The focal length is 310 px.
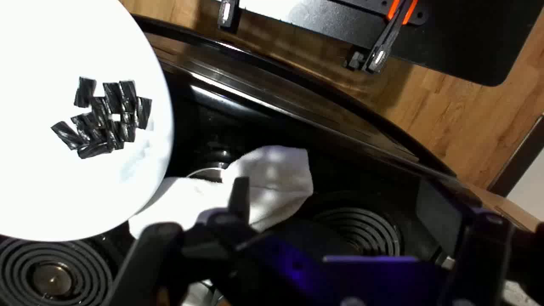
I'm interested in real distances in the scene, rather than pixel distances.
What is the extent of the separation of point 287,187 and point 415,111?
122.2cm

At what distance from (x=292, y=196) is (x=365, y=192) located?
12.7 centimetres

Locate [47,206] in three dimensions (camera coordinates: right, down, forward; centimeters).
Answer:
(-25.0, 5.8, 34.5)

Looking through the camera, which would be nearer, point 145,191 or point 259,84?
point 145,191

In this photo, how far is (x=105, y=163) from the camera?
1.312ft

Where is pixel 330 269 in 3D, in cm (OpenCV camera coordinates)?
(1.5, 3.1, 8.4)

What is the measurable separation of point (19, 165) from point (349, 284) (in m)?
0.429

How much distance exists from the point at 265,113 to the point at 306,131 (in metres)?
0.065

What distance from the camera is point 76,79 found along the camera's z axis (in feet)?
1.273

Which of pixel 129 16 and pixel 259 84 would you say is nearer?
pixel 129 16

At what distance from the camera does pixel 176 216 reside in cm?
41.1

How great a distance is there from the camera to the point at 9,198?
13.26 inches

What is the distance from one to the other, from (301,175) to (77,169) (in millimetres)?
292

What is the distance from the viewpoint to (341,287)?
0.074 meters

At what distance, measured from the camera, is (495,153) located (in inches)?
60.79

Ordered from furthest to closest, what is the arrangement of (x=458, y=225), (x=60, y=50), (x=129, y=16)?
(x=60, y=50), (x=129, y=16), (x=458, y=225)

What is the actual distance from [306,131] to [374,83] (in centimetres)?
105.7

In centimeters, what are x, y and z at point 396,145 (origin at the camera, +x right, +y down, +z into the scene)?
(20.9, -1.4, 53.2)

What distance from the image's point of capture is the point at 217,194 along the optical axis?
16.26 inches

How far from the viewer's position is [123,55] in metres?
0.379

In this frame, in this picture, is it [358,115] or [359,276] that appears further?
[358,115]

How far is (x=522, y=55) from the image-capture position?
1368 mm

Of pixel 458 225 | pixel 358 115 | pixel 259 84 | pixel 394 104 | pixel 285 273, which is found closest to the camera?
pixel 285 273
